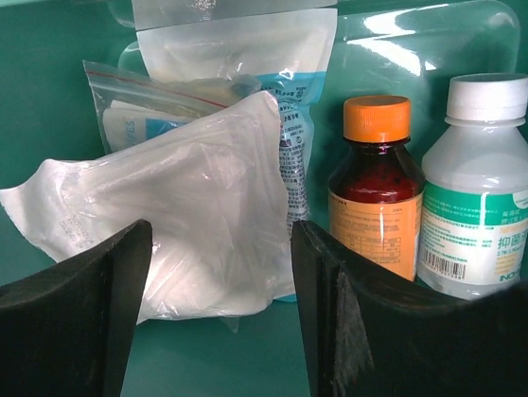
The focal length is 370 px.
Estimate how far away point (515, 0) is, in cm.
15.9
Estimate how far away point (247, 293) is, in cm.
15.1
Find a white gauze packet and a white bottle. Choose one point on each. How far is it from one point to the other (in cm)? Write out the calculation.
White gauze packet: pixel (205, 181), depth: about 14.0 cm
White bottle: pixel (481, 169), depth: about 15.0 cm
Offset in the image plane: about 11.1 cm
Depth offset = 15.0 - 14.0 = 1.0 cm
Total distance = sqrt(offset in the image plane^2 + depth offset^2) = sqrt(11.1^2 + 1.0^2) = 11.1 cm
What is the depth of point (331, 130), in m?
0.19
